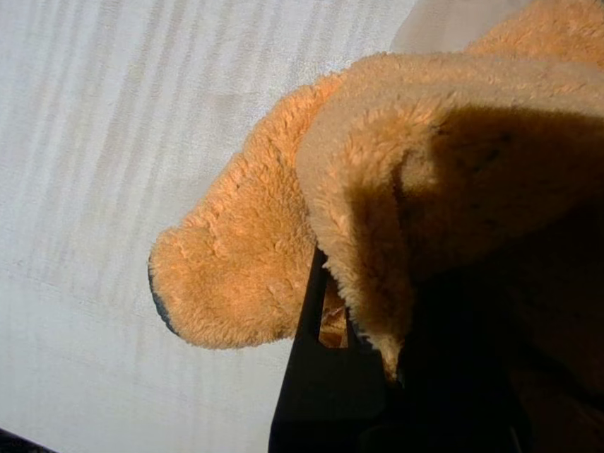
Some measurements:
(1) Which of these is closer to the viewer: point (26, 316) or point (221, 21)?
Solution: point (221, 21)
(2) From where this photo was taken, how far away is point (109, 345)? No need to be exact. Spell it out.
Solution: seven inches
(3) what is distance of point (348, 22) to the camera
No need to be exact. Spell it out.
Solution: six inches
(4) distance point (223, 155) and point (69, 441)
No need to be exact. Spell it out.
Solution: five inches
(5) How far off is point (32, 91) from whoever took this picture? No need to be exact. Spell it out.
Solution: eight inches
